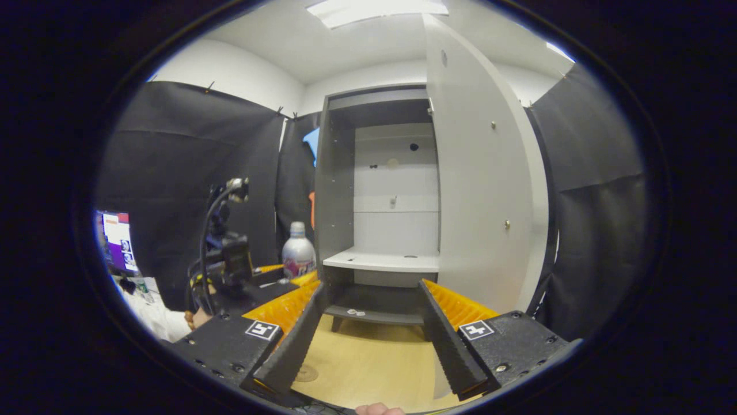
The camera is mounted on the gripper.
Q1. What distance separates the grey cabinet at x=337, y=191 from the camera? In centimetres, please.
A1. Roughly 59.9 cm.

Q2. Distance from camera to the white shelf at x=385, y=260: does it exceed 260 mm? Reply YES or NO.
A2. YES.

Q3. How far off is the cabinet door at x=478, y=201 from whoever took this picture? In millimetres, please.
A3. Roughly 190 mm.

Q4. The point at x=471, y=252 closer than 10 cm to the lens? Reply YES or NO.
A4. NO.

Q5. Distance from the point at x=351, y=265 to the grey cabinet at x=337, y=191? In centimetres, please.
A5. Roughly 27.6 cm.

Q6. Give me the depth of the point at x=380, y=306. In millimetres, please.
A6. Roughly 537 mm.

